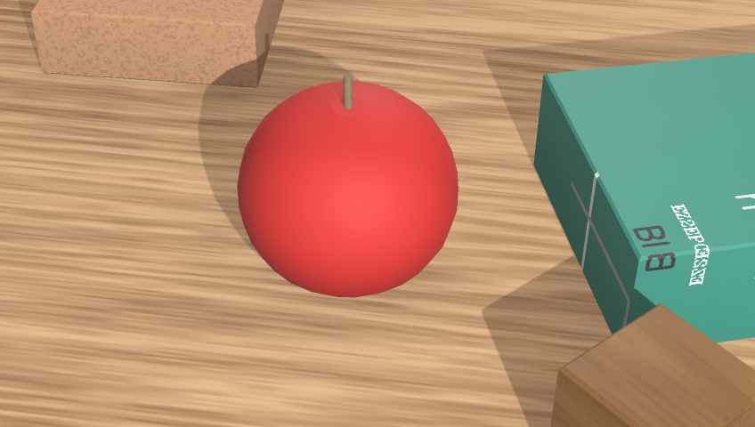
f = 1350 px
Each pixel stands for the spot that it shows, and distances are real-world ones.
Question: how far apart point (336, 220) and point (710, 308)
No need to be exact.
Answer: 0.11m

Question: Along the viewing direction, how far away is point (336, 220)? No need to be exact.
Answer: 0.36m

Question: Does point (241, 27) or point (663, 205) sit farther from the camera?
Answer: point (241, 27)

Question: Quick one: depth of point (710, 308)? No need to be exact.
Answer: 0.37m

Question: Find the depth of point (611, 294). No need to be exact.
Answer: 0.38m

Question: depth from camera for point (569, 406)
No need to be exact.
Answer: 0.33m

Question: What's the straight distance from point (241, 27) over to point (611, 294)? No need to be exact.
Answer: 0.16m

